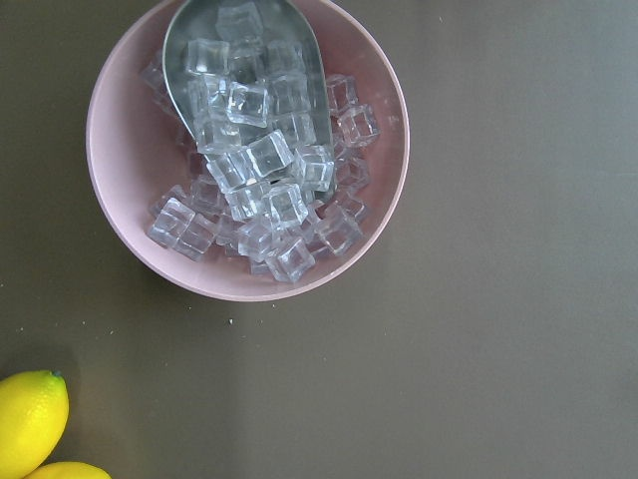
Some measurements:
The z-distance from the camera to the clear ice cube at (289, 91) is 0.295 m.
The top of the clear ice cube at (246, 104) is 0.090 m above the table.
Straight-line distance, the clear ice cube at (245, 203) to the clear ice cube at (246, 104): 0.063 m.
